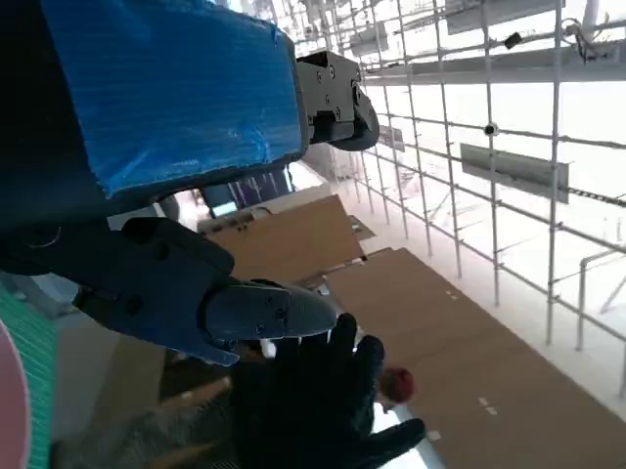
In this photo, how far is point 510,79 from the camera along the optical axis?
239.4cm

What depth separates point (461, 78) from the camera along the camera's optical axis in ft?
9.177

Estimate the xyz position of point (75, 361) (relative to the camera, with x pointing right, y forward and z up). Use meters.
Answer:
(-0.979, 1.576, -0.515)

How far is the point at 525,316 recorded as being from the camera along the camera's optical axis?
2697 mm

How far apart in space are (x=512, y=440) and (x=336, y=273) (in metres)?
1.731

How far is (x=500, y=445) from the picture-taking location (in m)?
1.738

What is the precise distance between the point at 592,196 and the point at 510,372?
1.144m

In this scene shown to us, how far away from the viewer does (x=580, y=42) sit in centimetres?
190.2

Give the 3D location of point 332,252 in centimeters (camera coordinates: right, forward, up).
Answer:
(16.6, 315.5, -12.8)

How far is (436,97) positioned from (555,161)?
1194 mm

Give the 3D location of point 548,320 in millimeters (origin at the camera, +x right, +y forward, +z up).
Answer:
(1599, 2572, -569)

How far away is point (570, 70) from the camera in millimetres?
2003

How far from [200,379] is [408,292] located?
1534mm

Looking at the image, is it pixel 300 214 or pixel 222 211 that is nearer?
pixel 222 211

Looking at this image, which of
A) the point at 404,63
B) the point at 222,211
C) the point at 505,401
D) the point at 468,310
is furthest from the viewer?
the point at 404,63

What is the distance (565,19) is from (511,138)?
2.633 feet

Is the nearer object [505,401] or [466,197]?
[505,401]

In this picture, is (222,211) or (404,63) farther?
(404,63)

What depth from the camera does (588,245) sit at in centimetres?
240.0

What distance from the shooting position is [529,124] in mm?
2430

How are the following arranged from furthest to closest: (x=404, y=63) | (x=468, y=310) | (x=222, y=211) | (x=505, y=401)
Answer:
(x=404, y=63) → (x=468, y=310) → (x=505, y=401) → (x=222, y=211)

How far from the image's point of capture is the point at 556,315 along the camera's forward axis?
8.594 ft

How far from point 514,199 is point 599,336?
1045 mm
